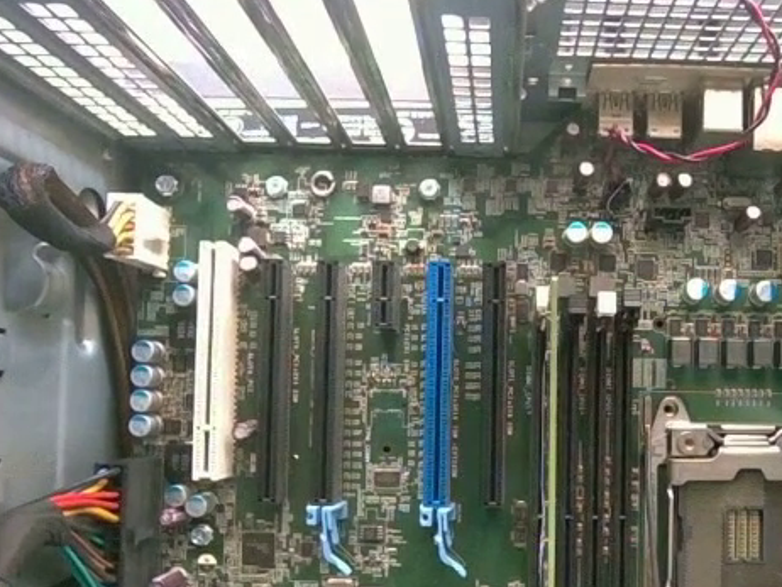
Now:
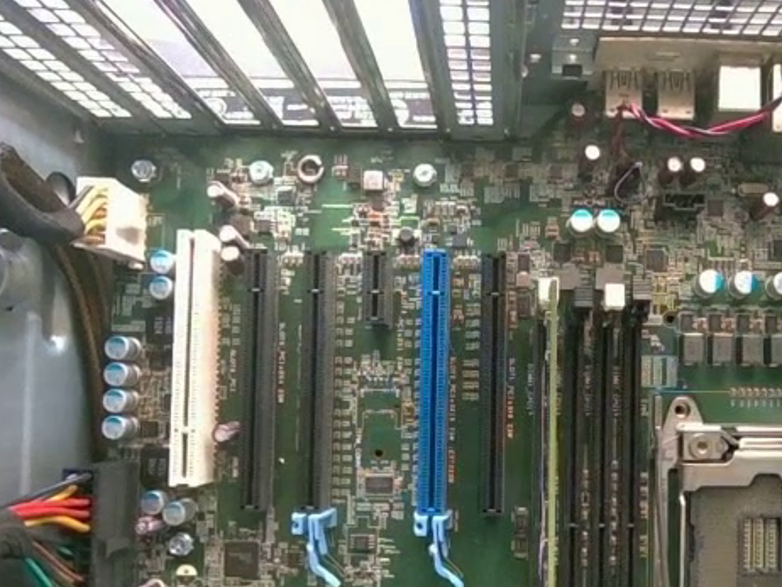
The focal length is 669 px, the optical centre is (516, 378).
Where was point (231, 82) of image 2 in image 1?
[248, 102]
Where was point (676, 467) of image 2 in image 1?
[665, 463]
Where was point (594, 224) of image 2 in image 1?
[589, 235]
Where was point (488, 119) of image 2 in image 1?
[489, 138]
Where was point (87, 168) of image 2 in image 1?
[115, 183]
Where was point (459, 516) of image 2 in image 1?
[462, 508]
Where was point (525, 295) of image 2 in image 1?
[523, 301]
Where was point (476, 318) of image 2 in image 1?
[478, 324]
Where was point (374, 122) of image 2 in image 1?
[383, 140]
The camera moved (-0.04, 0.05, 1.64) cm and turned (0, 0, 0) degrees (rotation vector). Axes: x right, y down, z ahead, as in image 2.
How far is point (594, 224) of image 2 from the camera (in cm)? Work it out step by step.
In image 1: (589, 235)
Lens distortion: small
Without the rotation = (589, 235) rotated by (0, 0, 0) degrees = (589, 235)
Shift in y = 235 - 224 = 11 px
Pixels from centre = 235 - 378 = -143 px
Depth = (focal length * move down - pixels from centre * move ahead) / shift = (669 * 0.05 - (-143) * 1.64) / 11 = (33.45 - (-234.52)) / 11 = 267.97 / 11 = 24.4 cm
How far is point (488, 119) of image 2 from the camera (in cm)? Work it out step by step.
In image 1: (489, 138)
Lens distortion: small
Without the rotation = (489, 138) rotated by (0, 0, 0) degrees = (489, 138)
Shift in y = 138 - 119 = 19 px
Pixels from centre = 138 - 378 = -240 px
Depth = (focal length * move down - pixels from centre * move ahead) / shift = (669 * 0.05 - (-240) * 1.64) / 19 = (33.45 - (-393.6)) / 19 = 427.05 / 19 = 22.5 cm
